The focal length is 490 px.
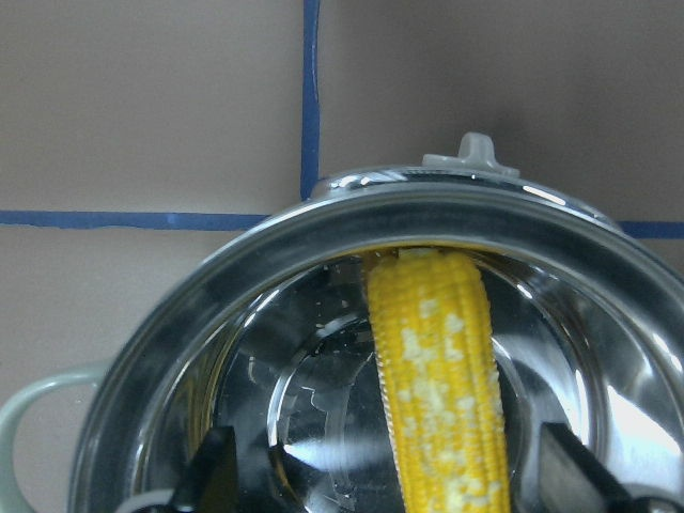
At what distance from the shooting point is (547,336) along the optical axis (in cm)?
24.2

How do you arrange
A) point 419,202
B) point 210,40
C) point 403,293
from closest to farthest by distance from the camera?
point 419,202 < point 403,293 < point 210,40

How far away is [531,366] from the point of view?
0.250m

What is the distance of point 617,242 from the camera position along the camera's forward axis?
0.518 ft

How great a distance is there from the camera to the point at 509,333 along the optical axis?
0.249 m

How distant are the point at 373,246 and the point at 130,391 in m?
0.094

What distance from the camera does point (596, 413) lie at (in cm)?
23.0

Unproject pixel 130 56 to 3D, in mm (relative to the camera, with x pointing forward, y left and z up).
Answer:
(282, 123, 114)

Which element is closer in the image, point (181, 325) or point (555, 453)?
point (555, 453)

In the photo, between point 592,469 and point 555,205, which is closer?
point 592,469

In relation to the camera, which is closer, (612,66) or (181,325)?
(181,325)

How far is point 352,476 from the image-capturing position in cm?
26.0

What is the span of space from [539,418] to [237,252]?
0.606 ft

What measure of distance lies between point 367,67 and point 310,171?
67mm

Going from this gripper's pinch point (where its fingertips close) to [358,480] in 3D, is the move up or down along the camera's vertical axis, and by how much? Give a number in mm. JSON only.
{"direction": "down", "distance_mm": 60}

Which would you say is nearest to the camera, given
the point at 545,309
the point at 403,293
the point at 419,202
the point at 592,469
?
the point at 592,469

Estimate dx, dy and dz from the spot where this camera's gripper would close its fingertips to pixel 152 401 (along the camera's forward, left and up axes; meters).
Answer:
(0.008, 0.078, 0.009)

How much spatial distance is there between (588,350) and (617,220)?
0.332ft

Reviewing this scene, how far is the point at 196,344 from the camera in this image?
16.6 centimetres

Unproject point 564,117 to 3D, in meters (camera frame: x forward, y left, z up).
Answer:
(0.285, -0.126, 0.080)

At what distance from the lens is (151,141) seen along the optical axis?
28.6 cm

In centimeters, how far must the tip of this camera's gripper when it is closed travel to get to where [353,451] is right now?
10.8

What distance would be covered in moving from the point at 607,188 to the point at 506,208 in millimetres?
169

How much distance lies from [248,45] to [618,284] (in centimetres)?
22.8

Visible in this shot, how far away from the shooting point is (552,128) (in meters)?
0.285

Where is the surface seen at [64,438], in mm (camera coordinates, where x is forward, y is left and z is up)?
(301, 172, -112)

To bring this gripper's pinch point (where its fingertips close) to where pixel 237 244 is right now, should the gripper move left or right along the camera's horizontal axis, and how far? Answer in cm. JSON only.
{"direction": "left", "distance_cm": 4.6}
